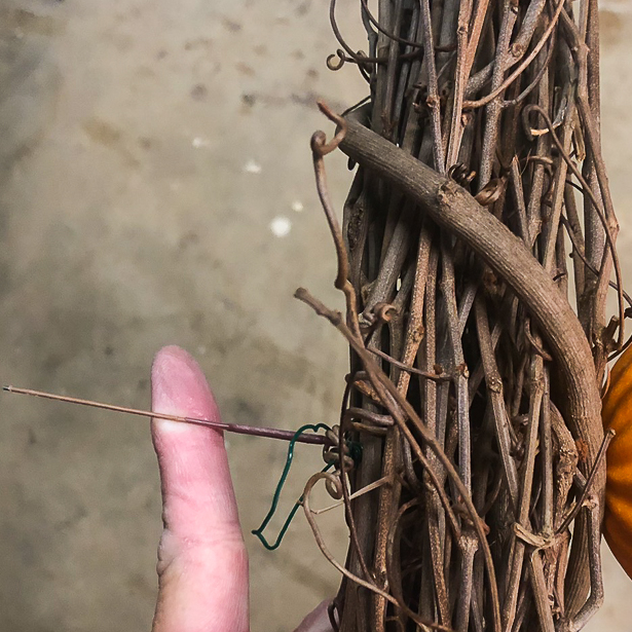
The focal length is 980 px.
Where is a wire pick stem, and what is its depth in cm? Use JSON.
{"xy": [184, 420], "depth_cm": 24.0}
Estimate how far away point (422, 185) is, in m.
0.192
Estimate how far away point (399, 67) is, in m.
0.218
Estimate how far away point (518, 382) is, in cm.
20.5
